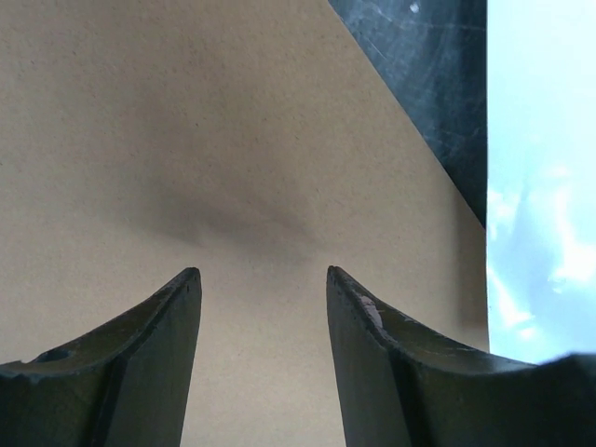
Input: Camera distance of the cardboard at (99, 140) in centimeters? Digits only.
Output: 13.6
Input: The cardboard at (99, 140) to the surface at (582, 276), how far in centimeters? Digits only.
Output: 19.8
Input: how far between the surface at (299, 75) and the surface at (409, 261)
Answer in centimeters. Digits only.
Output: 8.9
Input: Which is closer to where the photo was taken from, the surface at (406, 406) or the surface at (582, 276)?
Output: surface at (406, 406)
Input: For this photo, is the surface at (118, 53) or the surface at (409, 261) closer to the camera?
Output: surface at (118, 53)
